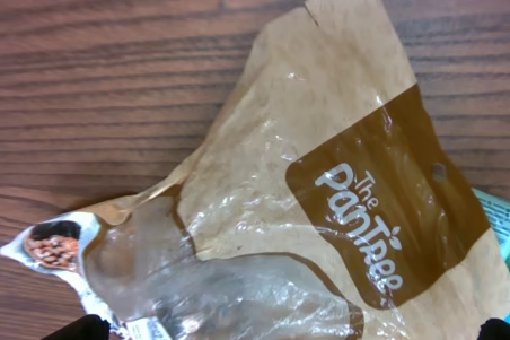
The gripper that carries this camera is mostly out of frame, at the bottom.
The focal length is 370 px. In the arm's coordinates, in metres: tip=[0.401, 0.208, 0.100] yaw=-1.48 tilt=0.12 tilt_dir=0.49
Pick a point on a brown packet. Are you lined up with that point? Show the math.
Brown packet: at (304, 250)
Spot straight below the gripper: (308, 252)
Offset right in the picture ~ -0.002 m
Offset up in the picture ~ 0.000 m
Picture right, in the arm's axes = (cos(yaw), sin(yaw)) = (cos(-1.48), sin(-1.48)) = (0.091, -0.996)
Picture up, in the arm's axes = (-sin(yaw), cos(yaw)) = (0.996, 0.091)
Move = offset right * picture right + offset up * picture up = -0.002 * (0.091, -0.996) + 0.000 * (0.996, 0.091) = (0.000, 0.002) m
New position = tip + move = (0.401, 0.208) + (0.000, 0.002) = (0.401, 0.210) m
Distance to move = sqrt(0.000**2 + 0.002**2) = 0.002 m
Lined up (within 0.02 m)? 0.002 < 0.02, so yes
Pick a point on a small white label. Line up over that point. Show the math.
Small white label: at (151, 339)
Spot straight below the gripper: (308, 252)
Offset right in the picture ~ -0.081 m
Offset up in the picture ~ -0.065 m
Picture right, in the arm's axes = (cos(yaw), sin(yaw)) = (cos(-1.48), sin(-1.48)) = (0.091, -0.996)
Picture up, in the arm's axes = (-sin(yaw), cos(yaw)) = (0.996, 0.091)
Move = offset right * picture right + offset up * picture up = -0.081 * (0.091, -0.996) + (-0.065) * (0.996, 0.091) = (-0.072, 0.075) m
New position = tip + move = (0.401, 0.208) + (-0.072, 0.075) = (0.329, 0.283) m
Distance to move = sqrt((-0.072)**2 + 0.075**2) = 0.104 m
Already lined up (within 0.02 m)? 0.104 >= 0.02, so no
